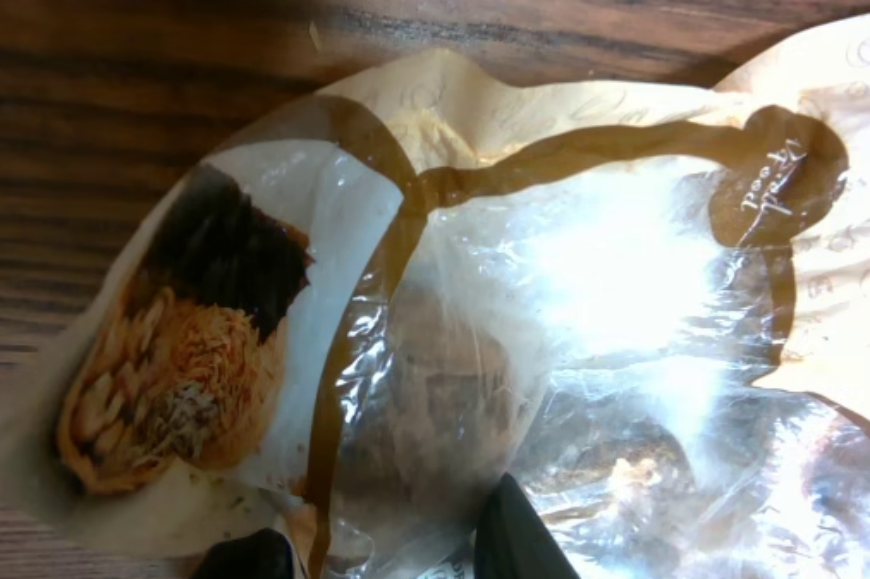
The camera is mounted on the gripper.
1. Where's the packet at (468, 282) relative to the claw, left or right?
Right
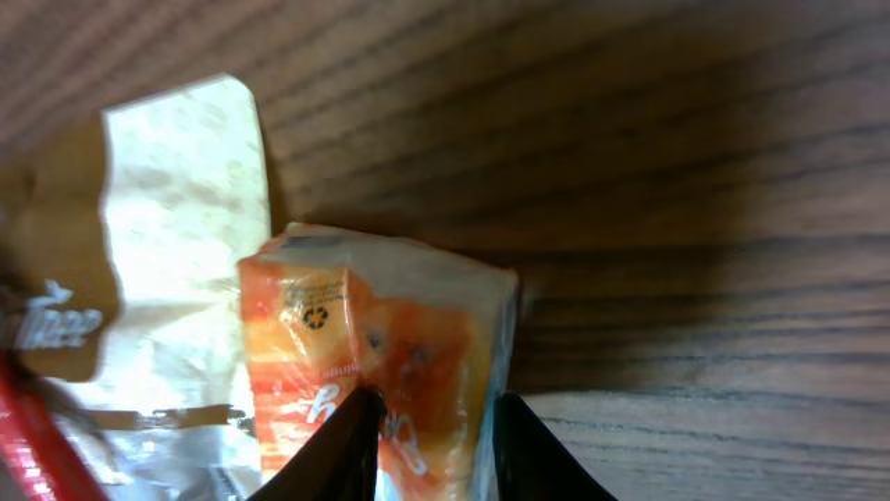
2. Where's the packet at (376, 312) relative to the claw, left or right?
Left
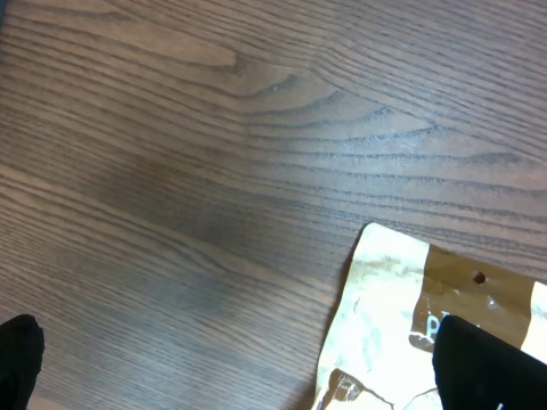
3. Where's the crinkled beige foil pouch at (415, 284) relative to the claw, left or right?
Right
